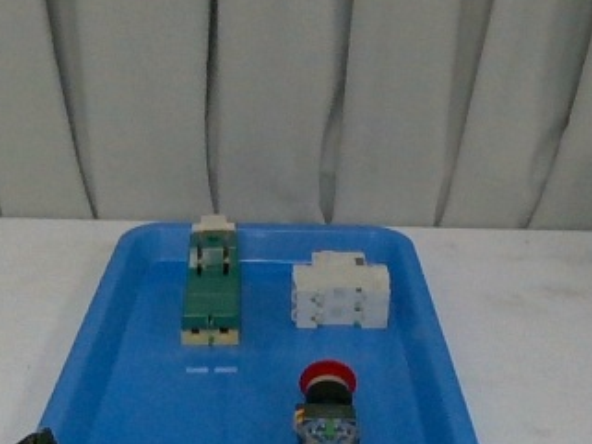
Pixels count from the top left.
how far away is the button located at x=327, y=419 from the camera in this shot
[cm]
44.1 centimetres
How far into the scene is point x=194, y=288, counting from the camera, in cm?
57.4 centimetres
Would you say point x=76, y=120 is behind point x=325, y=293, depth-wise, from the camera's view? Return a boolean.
True
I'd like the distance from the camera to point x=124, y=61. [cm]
66.1 centimetres
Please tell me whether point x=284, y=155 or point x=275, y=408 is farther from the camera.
Point x=284, y=155
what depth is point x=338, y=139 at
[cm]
70.8 centimetres
